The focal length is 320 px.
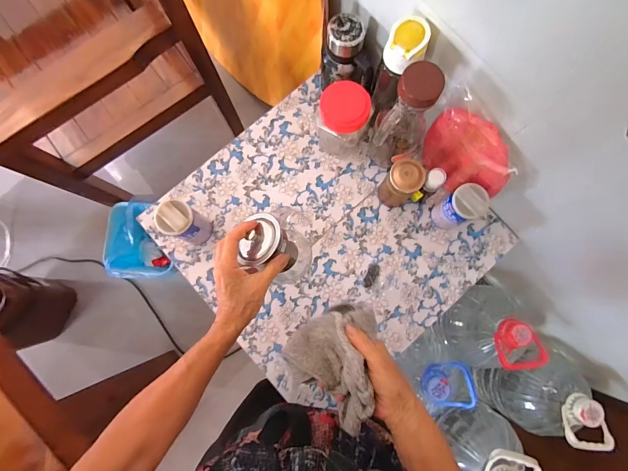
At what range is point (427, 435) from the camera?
0.336 metres

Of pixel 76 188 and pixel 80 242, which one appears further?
pixel 80 242

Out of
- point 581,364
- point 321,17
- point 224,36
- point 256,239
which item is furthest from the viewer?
point 224,36

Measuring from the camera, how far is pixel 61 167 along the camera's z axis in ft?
2.768

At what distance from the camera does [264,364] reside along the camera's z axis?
646 millimetres

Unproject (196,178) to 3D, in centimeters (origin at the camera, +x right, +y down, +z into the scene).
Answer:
(-25.6, -12.4, 71.6)

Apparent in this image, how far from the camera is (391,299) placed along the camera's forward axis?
668mm

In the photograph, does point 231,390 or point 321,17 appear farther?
point 231,390

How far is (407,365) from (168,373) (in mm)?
666

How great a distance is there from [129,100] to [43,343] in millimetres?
940

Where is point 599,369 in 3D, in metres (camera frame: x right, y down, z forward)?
(0.714, 0.336, 0.773)

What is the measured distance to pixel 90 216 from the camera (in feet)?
4.181

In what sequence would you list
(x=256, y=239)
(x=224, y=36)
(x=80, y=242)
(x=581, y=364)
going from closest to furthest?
1. (x=256, y=239)
2. (x=581, y=364)
3. (x=224, y=36)
4. (x=80, y=242)

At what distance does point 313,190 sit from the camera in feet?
2.330

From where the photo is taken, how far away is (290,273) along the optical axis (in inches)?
26.57

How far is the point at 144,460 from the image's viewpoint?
307 millimetres

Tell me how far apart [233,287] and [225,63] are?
3.795 ft

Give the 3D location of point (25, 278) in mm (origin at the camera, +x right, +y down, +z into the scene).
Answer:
(-936, 142, 1057)

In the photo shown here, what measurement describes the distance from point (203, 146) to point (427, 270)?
1052mm

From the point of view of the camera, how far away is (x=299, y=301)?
2.200 feet

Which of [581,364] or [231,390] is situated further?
[231,390]

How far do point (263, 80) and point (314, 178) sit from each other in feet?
1.871

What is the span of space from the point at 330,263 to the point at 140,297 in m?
0.865
